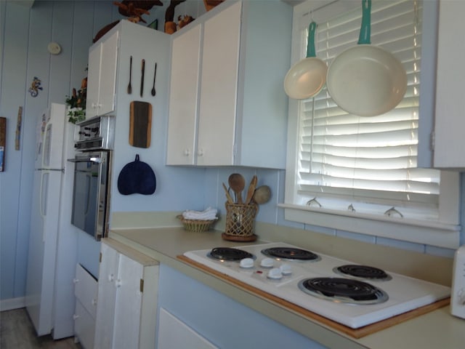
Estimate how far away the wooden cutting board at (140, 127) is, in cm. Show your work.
Endpoints: (141, 101), (140, 148)
Real size ≈ 30.0 cm
Size in pixels = sqrt((141 - 140)^2 + (148 - 101)^2) = 47 px
Focal length ≈ 350 px
Depth = focal length * real size / size in pixels = 350 * 30.0 / 47 = 223.4 cm
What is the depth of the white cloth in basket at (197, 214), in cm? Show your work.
Endpoints: (181, 213), (217, 213)
Real size ≈ 23.0 cm
Size in pixels = 217 - 181 = 36 px
Depth = focal length * real size / size in pixels = 350 * 23.0 / 36 = 223.6 cm
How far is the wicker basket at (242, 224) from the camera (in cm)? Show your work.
Endpoints: (240, 203), (240, 242)
Real size ≈ 21.0 cm
Size in pixels = 242 - 203 = 39 px
Depth = focal length * real size / size in pixels = 350 * 21.0 / 39 = 188.5 cm
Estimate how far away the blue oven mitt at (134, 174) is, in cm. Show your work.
Endpoints: (137, 154), (137, 194)
Real size ≈ 25.1 cm
Size in pixels = 194 - 154 = 40 px
Depth = focal length * real size / size in pixels = 350 * 25.1 / 40 = 219.6 cm
